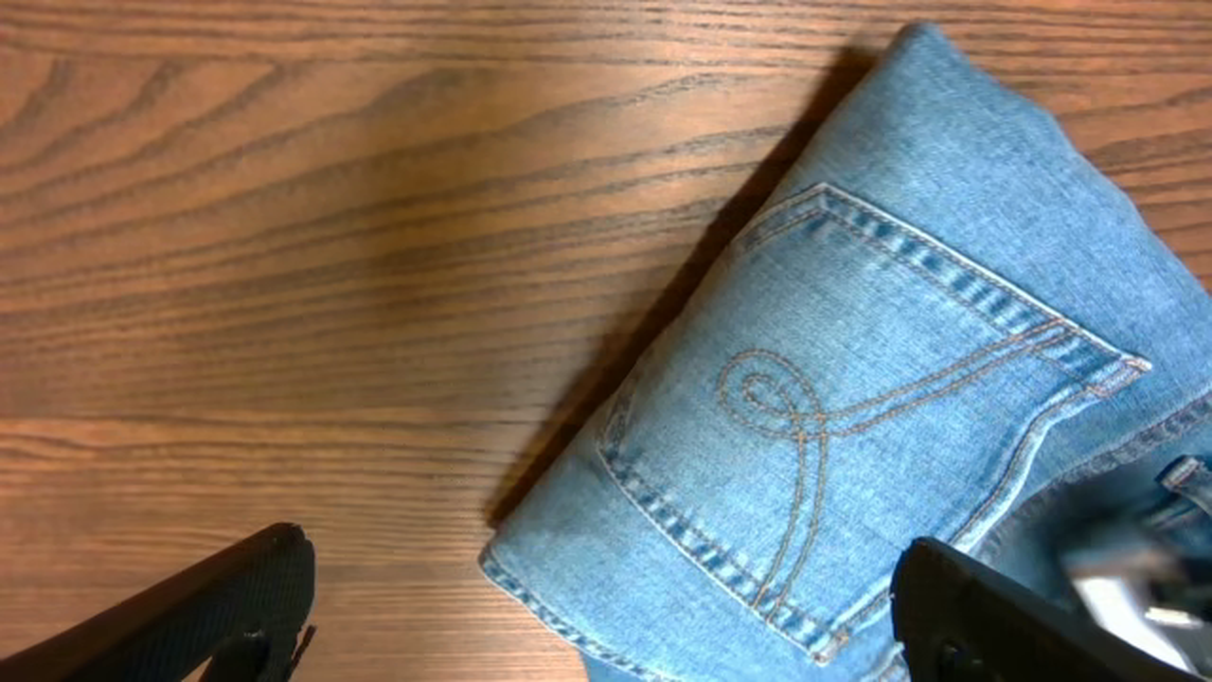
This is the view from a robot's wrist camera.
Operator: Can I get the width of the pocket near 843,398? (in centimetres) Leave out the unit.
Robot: 11.3
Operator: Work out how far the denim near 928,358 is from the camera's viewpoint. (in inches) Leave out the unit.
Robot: 7.0
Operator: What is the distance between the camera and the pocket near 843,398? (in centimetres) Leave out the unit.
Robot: 18.0
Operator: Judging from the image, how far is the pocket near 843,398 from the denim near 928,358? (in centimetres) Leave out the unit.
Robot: 2.7
